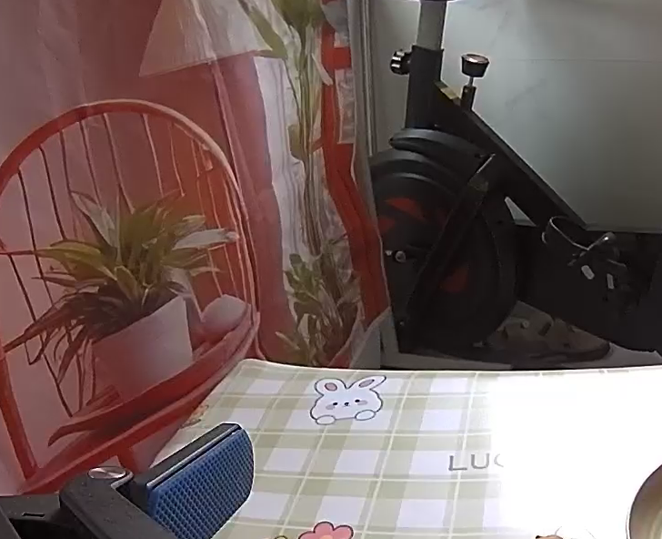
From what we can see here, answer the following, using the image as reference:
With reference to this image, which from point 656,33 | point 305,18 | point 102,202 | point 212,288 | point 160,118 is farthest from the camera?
point 656,33

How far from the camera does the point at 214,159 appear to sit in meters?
0.876

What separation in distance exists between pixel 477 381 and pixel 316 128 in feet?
2.234

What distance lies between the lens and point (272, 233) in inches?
39.98

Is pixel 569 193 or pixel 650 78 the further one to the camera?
pixel 569 193

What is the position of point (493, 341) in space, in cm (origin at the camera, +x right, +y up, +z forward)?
(36.3, -16.4, 150.4)

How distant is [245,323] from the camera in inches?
36.52

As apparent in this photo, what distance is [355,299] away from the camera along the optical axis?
133.9cm

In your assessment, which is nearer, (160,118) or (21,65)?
(21,65)

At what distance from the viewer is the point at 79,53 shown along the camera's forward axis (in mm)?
701

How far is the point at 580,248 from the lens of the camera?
1.012m

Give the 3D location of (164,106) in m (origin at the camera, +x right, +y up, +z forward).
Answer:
(-0.209, 0.195, 0.805)

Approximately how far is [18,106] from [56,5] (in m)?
0.123

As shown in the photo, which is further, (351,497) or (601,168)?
(601,168)

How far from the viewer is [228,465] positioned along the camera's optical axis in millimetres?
134

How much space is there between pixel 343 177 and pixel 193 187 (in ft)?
1.689

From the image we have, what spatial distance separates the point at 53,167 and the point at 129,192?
10.8cm

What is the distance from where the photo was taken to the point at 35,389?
0.682 metres

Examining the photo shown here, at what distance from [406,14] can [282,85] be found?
69.9cm

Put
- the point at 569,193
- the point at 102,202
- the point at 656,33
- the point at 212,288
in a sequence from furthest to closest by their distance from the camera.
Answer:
the point at 569,193, the point at 656,33, the point at 212,288, the point at 102,202

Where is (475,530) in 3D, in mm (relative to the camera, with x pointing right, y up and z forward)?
(100, -193, 469)

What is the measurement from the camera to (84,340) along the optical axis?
0.727 metres

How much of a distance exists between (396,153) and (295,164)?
0.387m
